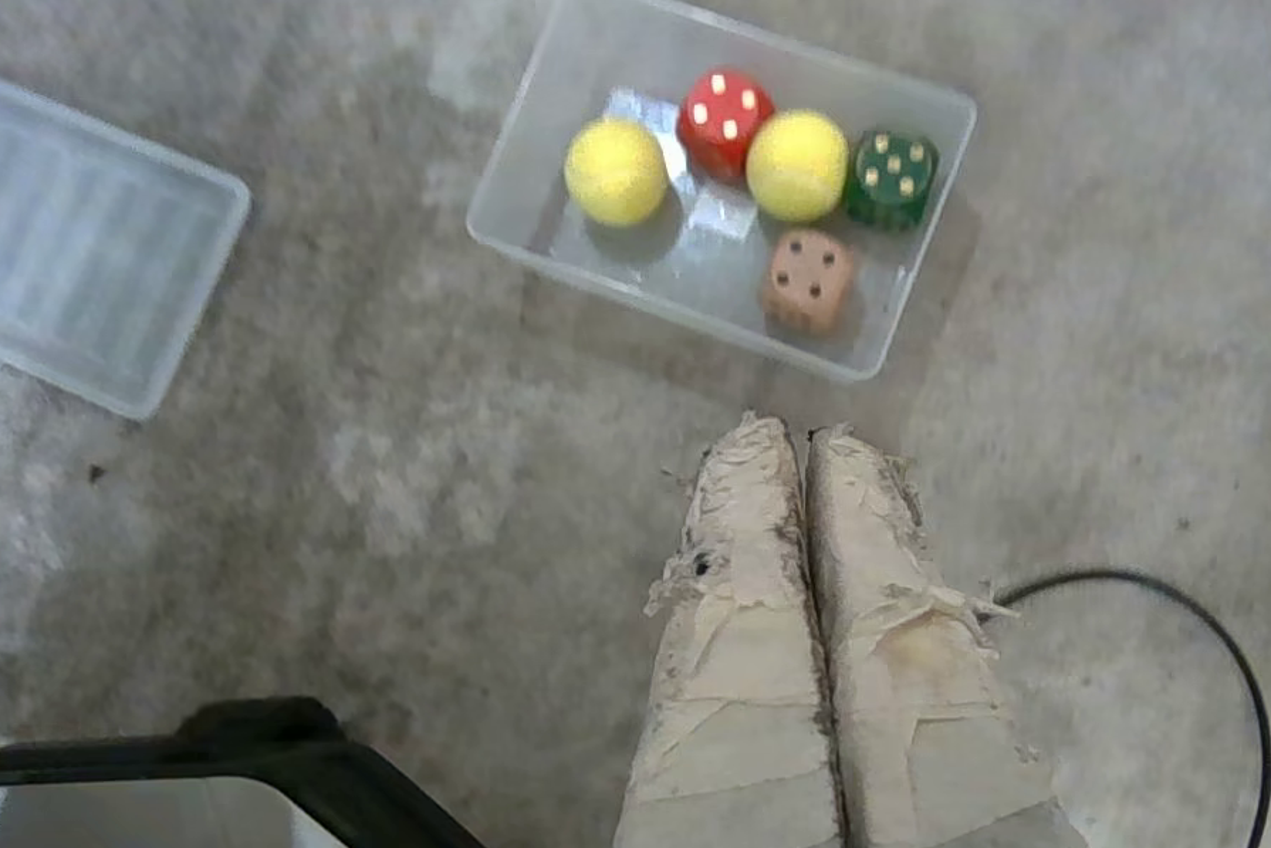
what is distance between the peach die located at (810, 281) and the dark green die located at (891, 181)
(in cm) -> 7.9 cm.
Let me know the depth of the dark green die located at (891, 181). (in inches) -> 21.6 in.
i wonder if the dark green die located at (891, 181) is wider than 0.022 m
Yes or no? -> Yes.
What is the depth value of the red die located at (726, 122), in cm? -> 56.1 cm.
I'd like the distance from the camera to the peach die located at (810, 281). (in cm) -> 55.0 cm.
